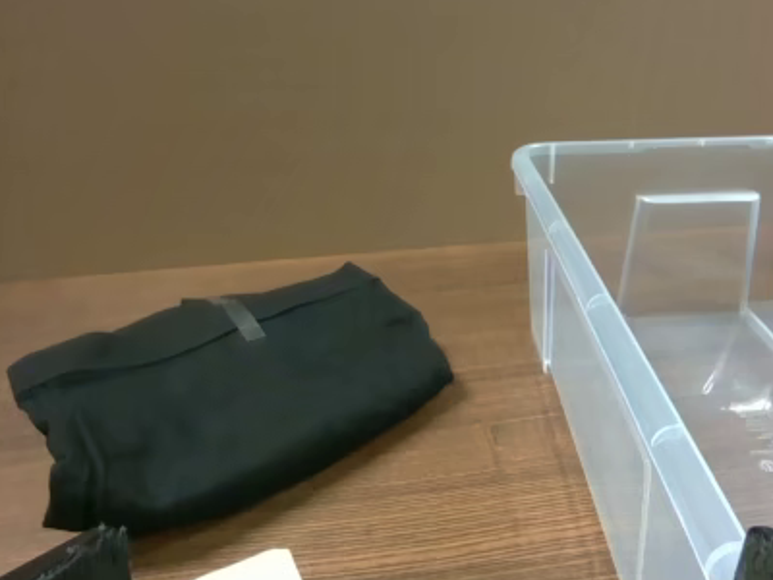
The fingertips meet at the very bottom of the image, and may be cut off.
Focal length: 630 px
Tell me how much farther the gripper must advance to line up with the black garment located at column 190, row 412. 8.6 in
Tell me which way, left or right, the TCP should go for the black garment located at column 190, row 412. left
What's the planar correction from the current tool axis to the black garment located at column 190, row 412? 5.4 in to the left, 4.6 in down
